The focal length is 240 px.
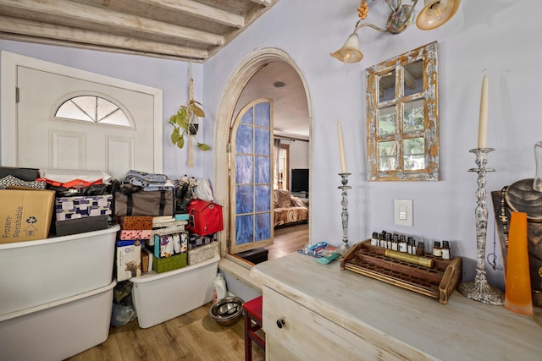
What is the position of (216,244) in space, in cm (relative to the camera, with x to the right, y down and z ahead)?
(-53, 62, 227)

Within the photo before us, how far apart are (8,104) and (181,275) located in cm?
184

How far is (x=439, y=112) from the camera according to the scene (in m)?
0.99

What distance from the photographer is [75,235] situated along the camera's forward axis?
1.56 m

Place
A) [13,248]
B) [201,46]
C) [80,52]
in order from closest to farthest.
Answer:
[13,248] → [80,52] → [201,46]

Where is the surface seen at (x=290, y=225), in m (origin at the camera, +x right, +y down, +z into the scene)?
(0.46, 1.04, 5.44)

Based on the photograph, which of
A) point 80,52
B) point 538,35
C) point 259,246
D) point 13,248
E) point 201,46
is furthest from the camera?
point 259,246

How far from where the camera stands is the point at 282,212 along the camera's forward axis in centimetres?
508

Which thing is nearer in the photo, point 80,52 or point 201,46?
point 80,52

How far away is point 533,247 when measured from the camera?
0.72 m

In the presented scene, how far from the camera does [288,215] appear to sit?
204 inches

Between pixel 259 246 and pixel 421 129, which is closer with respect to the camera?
pixel 421 129

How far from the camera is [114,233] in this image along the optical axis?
1.73 meters

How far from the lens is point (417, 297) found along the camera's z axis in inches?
31.0

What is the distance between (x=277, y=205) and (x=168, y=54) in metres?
3.71

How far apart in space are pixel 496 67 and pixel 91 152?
8.87 ft

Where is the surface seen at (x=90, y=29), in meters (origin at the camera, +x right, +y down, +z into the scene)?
(-1.51, -1.26, 1.96)

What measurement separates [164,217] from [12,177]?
0.95 meters

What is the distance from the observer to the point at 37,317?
1494 mm

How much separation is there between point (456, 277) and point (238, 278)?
1.61 m

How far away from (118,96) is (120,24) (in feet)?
2.04

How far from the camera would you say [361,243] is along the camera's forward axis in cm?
109

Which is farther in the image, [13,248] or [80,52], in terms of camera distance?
[80,52]
